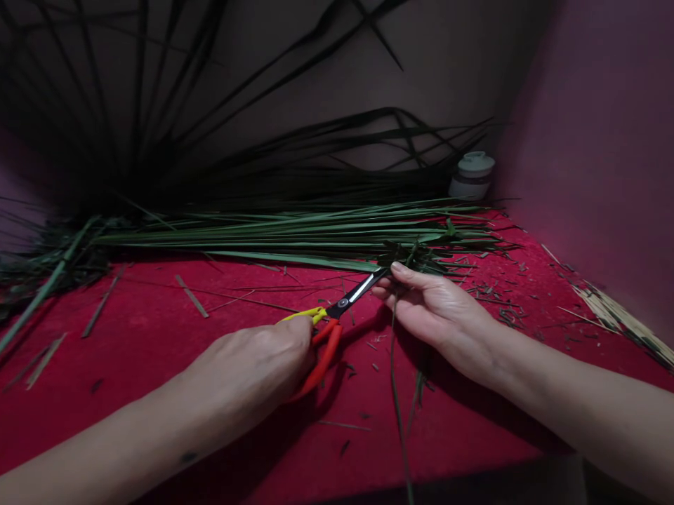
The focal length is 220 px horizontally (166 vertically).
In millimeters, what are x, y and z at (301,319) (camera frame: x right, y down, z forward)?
(-29, 80, 212)

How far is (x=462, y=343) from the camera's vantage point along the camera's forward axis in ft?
0.503

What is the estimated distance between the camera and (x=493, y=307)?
232 mm

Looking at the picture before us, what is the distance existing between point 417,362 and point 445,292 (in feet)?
0.329

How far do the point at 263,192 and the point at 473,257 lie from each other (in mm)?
426

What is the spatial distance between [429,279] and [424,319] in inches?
1.89

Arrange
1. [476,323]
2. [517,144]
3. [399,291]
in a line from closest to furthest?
[476,323]
[399,291]
[517,144]

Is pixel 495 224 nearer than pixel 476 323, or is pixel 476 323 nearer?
pixel 476 323

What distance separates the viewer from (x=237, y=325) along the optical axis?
0.287 metres

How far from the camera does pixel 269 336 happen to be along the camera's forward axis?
17.5 centimetres

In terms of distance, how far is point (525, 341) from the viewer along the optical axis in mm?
141

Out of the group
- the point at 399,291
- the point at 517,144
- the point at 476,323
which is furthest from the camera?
the point at 517,144

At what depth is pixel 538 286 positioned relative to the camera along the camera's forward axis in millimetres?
242

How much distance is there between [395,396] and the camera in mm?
189

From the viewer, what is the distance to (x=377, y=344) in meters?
0.229

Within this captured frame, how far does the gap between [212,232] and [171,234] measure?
0.198 feet

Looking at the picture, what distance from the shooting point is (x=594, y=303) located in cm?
20.6

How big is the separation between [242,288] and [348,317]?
156 millimetres

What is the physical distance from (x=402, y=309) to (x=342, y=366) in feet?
0.302

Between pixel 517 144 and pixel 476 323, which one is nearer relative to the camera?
pixel 476 323

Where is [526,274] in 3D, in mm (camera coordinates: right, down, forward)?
(264, 41, 261)

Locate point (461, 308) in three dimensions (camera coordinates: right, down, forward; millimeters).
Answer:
(100, 61, 162)

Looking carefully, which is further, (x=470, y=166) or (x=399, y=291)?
(x=470, y=166)
